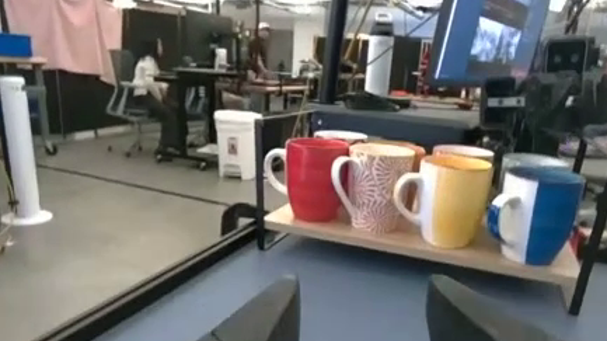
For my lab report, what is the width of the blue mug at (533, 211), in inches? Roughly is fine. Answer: Around 4 inches, I'd say.
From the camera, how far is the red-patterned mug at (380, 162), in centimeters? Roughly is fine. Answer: 56 centimeters from the camera.
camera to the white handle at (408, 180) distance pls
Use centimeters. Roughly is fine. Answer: Depth: 55 centimeters.
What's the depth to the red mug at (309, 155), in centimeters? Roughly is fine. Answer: About 58 centimeters from the camera.
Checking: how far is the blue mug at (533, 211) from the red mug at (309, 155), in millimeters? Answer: Around 274 millimeters, point to point.
